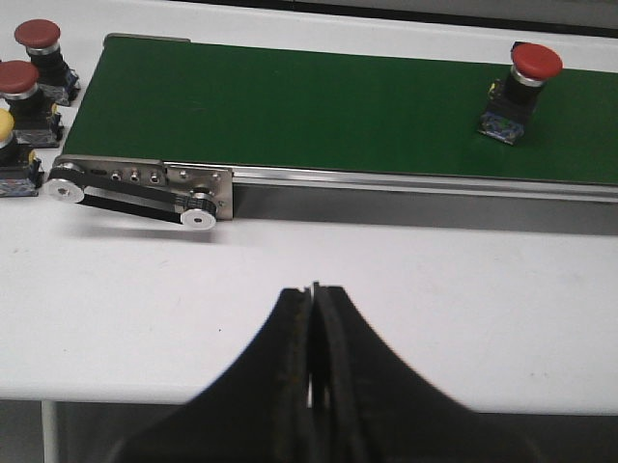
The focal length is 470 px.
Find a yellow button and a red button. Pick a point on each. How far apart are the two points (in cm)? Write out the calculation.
Yellow button: at (7, 122), depth: about 36.4 cm
Red button: at (539, 63), depth: about 37.1 cm
Offset across the image: about 41.1 cm
Depth offset = 37.1 - 36.4 = 0.7 cm
Straight-line distance = sqrt(offset across the image^2 + depth offset^2) = sqrt(41.1^2 + 0.7^2) = 41.1 cm
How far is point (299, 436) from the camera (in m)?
0.068
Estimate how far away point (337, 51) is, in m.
0.576
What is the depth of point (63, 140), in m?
0.455
